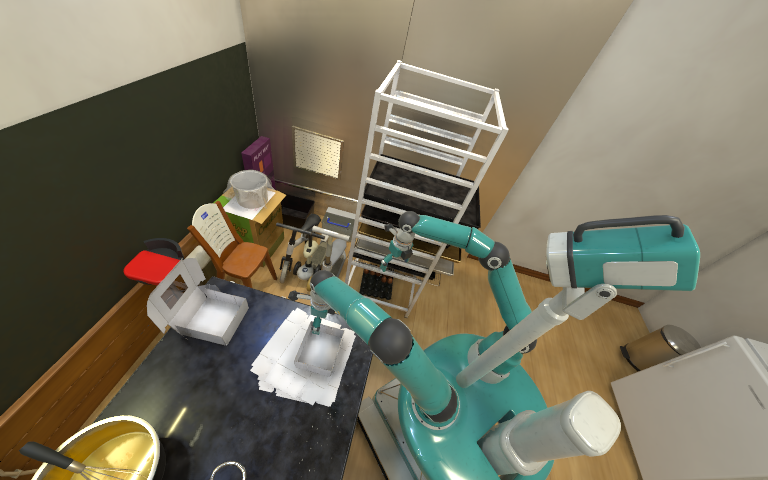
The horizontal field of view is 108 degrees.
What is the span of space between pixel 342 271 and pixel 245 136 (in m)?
1.20

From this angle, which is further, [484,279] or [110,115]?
[484,279]

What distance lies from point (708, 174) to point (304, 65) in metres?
2.54

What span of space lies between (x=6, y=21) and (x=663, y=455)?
3.23 metres

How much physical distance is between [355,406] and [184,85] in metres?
1.64

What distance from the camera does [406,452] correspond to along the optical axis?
133.3 cm

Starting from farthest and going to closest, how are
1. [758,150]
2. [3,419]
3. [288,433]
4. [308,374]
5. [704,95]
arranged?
1. [758,150]
2. [704,95]
3. [3,419]
4. [308,374]
5. [288,433]

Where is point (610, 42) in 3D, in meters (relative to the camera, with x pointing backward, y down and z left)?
(-1.373, -0.971, -1.114)

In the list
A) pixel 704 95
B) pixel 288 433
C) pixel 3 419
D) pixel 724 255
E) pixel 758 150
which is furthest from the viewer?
pixel 724 255

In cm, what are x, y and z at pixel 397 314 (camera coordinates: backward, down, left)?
(-206.1, 55.0, -10.0)

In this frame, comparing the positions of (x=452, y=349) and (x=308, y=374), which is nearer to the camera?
(x=308, y=374)

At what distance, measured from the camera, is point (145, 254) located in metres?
1.34

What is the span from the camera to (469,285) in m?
2.38

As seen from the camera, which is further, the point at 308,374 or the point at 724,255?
the point at 724,255

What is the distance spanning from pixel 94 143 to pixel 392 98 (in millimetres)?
1137

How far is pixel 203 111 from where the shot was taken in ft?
5.03

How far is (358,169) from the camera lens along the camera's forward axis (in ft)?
7.09

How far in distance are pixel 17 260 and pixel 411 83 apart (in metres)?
1.86

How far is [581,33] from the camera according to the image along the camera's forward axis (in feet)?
4.44

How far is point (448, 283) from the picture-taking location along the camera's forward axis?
2.35 m

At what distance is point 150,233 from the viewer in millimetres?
1424

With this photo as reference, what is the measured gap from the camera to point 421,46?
1.53 m

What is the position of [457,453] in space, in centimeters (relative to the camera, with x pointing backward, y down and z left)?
(-86.1, 65.8, -22.7)
